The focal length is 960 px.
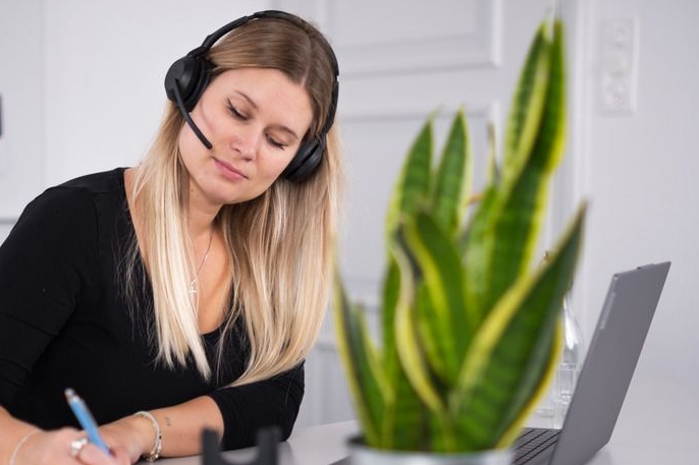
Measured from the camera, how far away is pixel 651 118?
2.38 metres

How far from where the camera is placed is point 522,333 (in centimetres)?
56

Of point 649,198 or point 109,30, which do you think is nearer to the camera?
point 649,198

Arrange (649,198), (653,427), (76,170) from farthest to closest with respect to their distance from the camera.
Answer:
1. (76,170)
2. (649,198)
3. (653,427)

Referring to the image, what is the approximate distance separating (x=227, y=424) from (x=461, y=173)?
29.6 inches

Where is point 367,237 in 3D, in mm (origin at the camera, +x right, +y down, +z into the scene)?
(54, 16, 2908)

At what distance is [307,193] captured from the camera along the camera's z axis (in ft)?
5.54

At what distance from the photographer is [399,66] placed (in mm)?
2834

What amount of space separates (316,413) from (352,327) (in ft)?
8.23

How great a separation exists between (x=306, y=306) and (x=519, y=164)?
41.1 inches

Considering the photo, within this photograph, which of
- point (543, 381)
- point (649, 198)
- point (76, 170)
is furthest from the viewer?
point (76, 170)

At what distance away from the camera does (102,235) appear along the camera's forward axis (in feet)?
4.69

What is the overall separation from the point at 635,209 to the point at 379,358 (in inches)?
74.8

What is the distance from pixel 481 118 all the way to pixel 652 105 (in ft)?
1.58

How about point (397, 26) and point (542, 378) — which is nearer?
point (542, 378)

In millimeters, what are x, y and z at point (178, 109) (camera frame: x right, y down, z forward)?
(-278, -201, 1556)

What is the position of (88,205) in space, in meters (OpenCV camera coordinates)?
(-0.40, -0.04, 1.45)

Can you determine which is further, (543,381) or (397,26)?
(397,26)

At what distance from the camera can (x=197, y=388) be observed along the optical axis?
148 cm

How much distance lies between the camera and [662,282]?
1.30m

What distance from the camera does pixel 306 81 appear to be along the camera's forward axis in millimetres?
1505

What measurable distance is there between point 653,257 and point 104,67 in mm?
1669

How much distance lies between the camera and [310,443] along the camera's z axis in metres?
1.29
